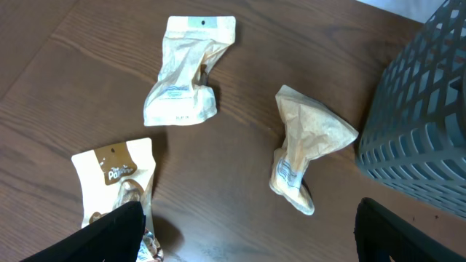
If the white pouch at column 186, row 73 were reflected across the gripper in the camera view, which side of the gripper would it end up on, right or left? right
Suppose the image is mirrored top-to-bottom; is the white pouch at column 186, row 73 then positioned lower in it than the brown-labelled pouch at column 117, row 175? yes
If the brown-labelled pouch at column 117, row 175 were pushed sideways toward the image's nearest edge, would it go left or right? left
